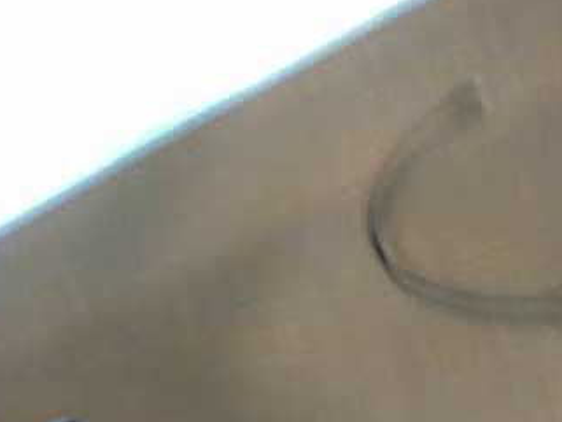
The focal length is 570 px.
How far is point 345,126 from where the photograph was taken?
18.19 inches

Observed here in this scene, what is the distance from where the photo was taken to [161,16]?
45.1cm

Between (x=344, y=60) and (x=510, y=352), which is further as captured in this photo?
(x=344, y=60)

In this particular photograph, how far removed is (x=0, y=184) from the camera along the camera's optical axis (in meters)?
0.584

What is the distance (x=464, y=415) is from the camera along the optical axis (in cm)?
34.1

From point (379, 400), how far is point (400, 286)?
80mm

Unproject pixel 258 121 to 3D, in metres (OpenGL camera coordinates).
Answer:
(-0.018, 0.077, -0.510)

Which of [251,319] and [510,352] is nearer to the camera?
[510,352]

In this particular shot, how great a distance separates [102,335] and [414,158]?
309mm

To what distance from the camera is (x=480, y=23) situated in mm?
432

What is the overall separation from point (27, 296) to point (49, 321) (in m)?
0.044

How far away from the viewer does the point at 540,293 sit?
13.51 inches

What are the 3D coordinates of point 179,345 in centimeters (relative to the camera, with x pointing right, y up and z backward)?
(-8.1, -11.0, -47.2)

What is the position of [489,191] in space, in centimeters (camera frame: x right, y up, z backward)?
(14.6, 1.4, -38.3)

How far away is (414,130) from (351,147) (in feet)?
0.172

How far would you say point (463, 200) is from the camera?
0.391 metres

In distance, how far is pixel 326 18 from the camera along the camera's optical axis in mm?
481

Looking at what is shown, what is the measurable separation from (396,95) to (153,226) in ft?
0.800

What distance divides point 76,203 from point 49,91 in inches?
5.16

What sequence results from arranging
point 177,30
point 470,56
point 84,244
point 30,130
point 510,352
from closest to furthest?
point 510,352
point 470,56
point 177,30
point 30,130
point 84,244

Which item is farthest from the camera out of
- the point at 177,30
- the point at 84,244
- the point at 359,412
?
the point at 84,244

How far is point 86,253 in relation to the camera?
0.561 m

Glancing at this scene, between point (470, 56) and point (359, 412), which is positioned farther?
point (470, 56)
